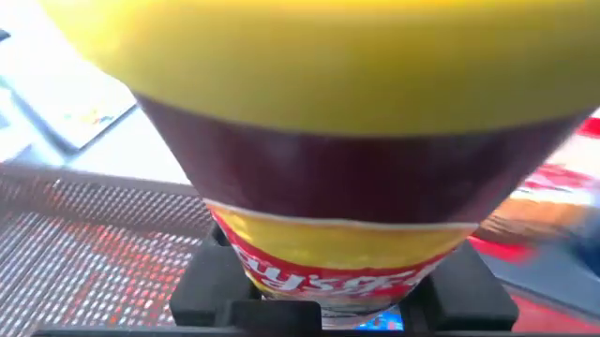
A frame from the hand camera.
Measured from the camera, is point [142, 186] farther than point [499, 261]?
yep
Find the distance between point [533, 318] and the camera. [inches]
9.4 inches
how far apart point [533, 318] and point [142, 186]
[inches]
16.5 inches
